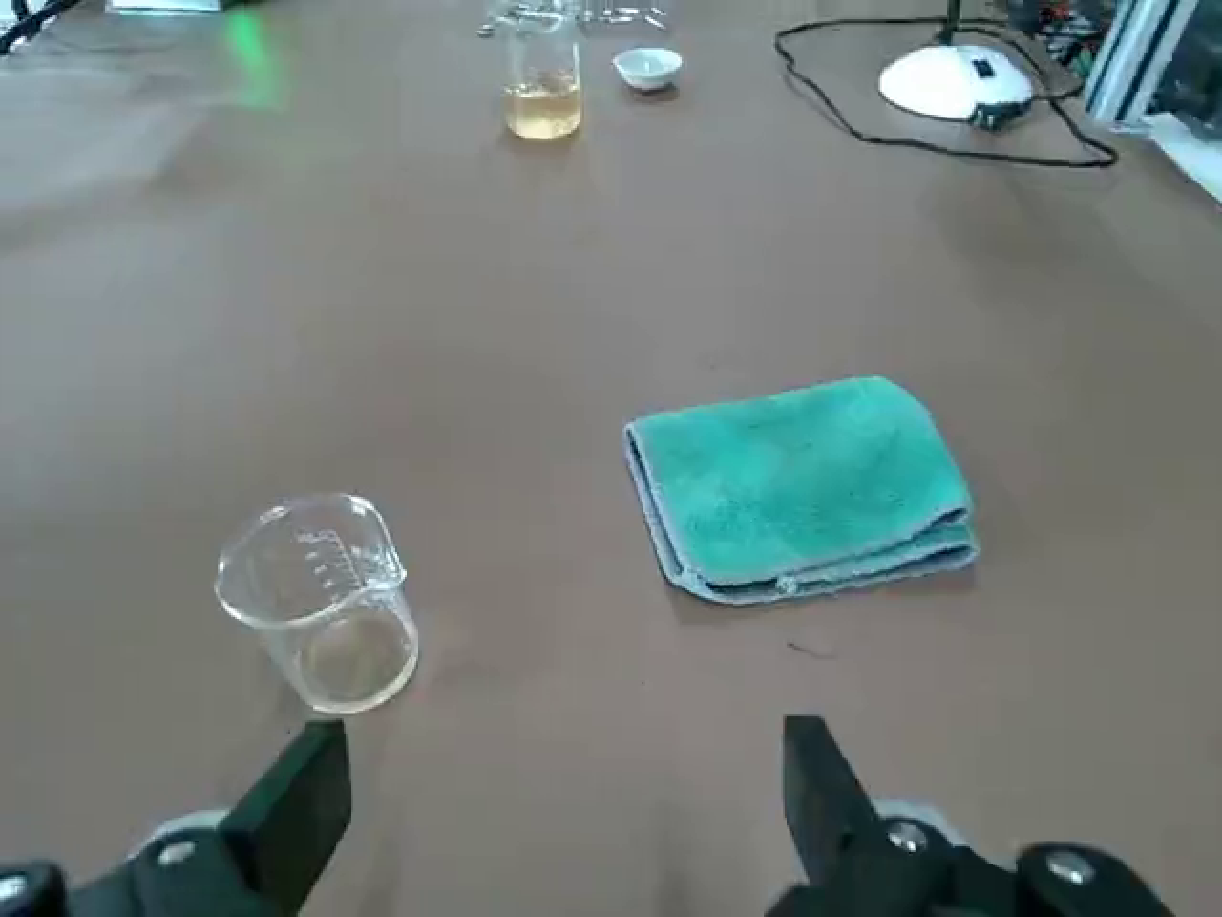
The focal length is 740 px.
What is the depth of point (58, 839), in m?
0.263
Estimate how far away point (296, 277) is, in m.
0.520
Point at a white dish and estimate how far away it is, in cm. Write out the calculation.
Location: (646, 67)
Endpoints: (617, 69), (678, 69)
Apparent span = 678 - 617 = 61 px
Physical span ≈ 6.1 cm
Depth = focal length · physical span / apparent span = 740 · 6.1 / 61 = 74.0 cm
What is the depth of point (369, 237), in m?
0.556
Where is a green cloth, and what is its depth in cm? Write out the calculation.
Location: (825, 488)
Endpoints: (648, 520), (956, 464)
Apparent span = √((956 - 648)² + (520 - 464)²) = 313 px
Physical span ≈ 14.6 cm
Depth = focal length · physical span / apparent span = 740 · 14.6 / 313 = 34.5 cm
